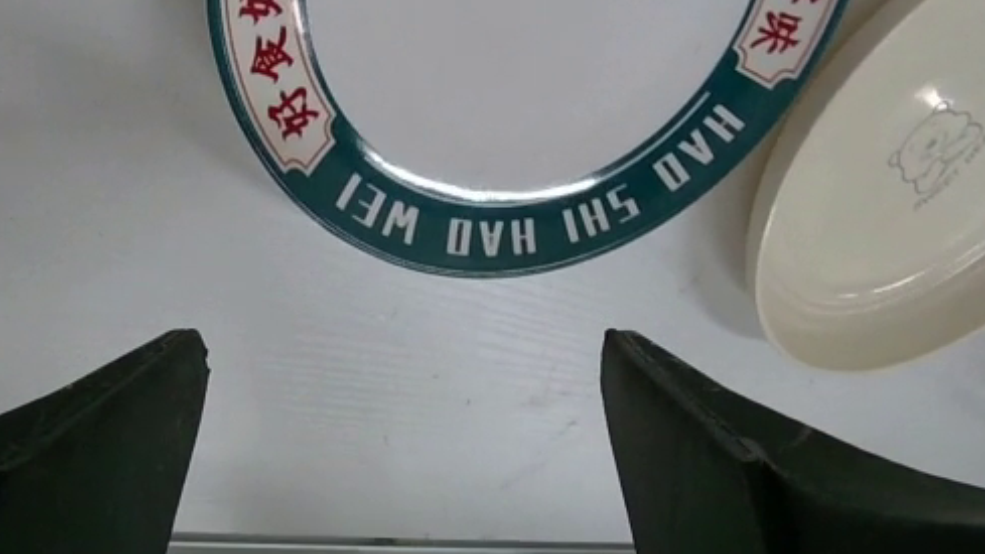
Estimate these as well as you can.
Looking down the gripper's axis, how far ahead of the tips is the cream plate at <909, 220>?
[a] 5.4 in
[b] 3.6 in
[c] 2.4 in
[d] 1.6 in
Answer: a
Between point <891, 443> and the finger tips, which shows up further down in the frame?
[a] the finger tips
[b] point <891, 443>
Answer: b
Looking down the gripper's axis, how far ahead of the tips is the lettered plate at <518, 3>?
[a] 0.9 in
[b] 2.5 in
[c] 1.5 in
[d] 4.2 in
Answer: d
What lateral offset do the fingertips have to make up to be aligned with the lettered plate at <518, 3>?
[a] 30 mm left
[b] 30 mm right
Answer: b
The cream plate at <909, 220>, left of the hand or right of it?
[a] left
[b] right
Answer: b
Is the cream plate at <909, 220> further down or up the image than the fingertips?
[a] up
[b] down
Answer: a
